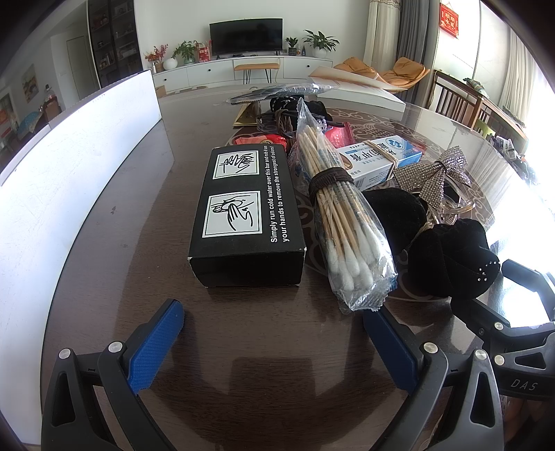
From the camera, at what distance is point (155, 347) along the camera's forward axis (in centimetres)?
7.3

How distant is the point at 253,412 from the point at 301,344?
4.4cm

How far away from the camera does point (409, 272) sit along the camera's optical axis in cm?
11.6

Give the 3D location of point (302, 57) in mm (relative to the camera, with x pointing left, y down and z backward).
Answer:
(-368, -2213, -1871)

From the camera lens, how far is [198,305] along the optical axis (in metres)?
0.111

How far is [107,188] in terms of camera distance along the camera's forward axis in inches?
7.03

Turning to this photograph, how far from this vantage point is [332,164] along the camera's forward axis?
4.43 inches

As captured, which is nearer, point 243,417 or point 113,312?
point 243,417

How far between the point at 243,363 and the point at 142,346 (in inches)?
1.98

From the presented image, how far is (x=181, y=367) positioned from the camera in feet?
0.294

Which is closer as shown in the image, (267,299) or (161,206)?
(267,299)

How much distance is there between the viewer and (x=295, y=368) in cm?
9.2

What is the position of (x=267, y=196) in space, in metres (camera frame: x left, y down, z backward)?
(0.002, -0.022, -0.109)

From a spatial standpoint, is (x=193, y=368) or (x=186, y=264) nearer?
(x=193, y=368)

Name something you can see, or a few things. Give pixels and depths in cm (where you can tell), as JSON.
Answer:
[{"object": "blue-and-white carton", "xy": [380, 160], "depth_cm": 15.8}, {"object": "black box", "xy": [248, 215], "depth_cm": 10.2}, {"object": "long white board", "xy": [69, 167]}]

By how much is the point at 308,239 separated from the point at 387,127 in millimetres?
268

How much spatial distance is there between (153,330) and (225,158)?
0.111 meters

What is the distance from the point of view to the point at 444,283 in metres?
0.089
